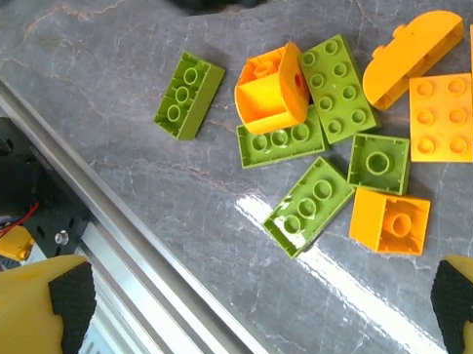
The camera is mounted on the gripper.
Question: If the green brick at (314, 206) swapped spots with whatever lies at the centre of the frame, would the green brick at (314, 206) head left or right?
Answer: left

Question: Would a gripper moving from the green brick at (314, 206) to the orange cube at (389, 220) need to go leftward in the frame?
Answer: no

